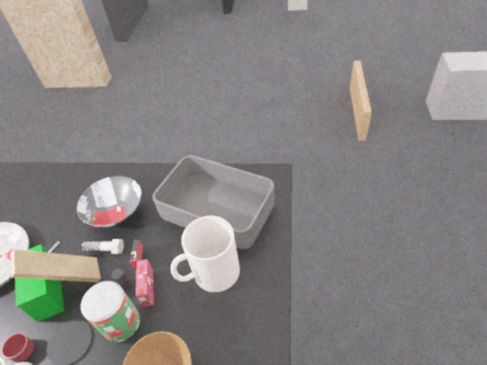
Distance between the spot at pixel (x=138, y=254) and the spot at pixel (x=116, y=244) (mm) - 61 mm
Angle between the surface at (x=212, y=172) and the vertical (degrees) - 0°
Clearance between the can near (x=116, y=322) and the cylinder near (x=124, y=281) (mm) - 37 mm
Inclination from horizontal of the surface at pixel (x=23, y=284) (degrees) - 0°
